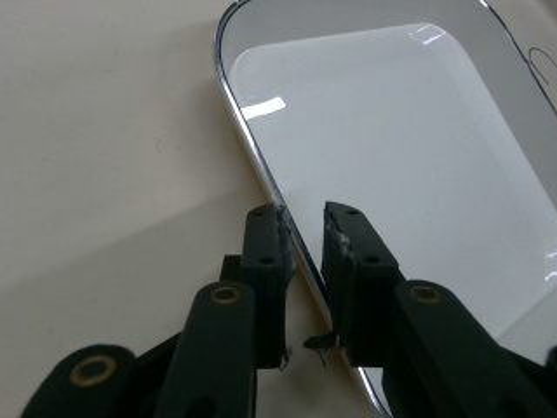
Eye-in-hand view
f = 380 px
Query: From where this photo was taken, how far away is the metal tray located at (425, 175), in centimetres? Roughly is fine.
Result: 16 cm or so.
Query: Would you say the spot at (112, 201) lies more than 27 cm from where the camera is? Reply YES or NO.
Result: NO
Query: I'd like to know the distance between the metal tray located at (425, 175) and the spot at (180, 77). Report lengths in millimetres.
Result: Best guess: 107 mm.
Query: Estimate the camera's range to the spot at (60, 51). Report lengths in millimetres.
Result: The spot at (60, 51) sits about 120 mm away.
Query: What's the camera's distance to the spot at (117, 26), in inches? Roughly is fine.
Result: Roughly 5 in from the viewpoint.
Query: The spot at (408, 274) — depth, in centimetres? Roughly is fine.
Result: 14 cm, roughly.
